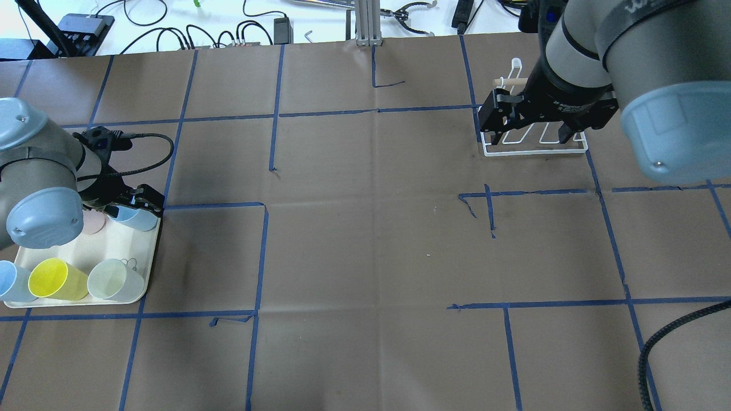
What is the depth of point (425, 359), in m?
0.743
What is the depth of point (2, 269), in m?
0.802
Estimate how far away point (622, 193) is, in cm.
86.1
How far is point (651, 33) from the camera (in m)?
0.252
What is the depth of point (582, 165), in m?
0.890
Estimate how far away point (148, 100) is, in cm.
103.8
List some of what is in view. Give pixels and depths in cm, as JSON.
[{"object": "yellow plastic cup", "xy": [51, 278], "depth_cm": 80.7}, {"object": "aluminium frame post", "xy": [368, 31], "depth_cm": 102.7}, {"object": "black power adapter", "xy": [282, 30], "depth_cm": 120.8}]
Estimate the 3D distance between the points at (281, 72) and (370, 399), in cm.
80.6
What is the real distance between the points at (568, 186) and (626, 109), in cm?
65.6
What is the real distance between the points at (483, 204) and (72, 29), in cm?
135.2
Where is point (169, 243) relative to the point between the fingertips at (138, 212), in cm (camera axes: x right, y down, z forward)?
2.5, 6.8, 7.5
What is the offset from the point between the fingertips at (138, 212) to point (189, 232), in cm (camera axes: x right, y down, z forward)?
6.4, 4.5, 8.3
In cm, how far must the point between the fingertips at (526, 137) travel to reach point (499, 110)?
11.7
